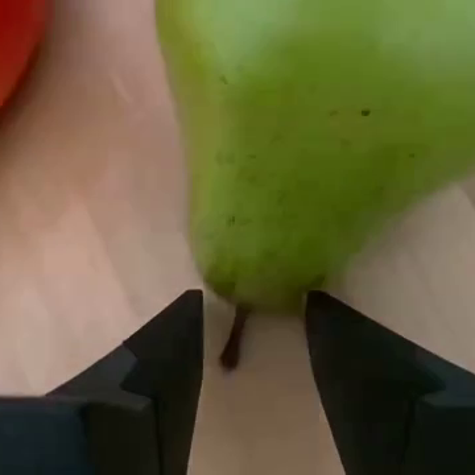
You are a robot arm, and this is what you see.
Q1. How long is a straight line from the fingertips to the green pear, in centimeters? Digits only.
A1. 6.6

